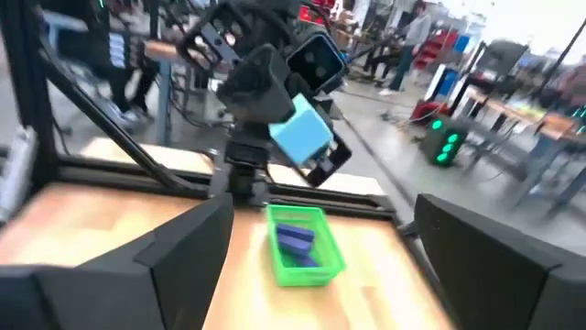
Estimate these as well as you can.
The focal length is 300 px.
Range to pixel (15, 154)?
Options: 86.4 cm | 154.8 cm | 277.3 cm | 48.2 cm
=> 48.2 cm
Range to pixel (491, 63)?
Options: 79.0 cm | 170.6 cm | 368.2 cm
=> 368.2 cm
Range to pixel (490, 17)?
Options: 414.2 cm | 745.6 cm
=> 414.2 cm
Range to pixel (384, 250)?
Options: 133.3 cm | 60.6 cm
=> 60.6 cm
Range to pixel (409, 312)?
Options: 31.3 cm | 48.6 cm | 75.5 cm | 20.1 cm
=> 48.6 cm
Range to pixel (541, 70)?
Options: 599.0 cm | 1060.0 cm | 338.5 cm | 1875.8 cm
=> 338.5 cm
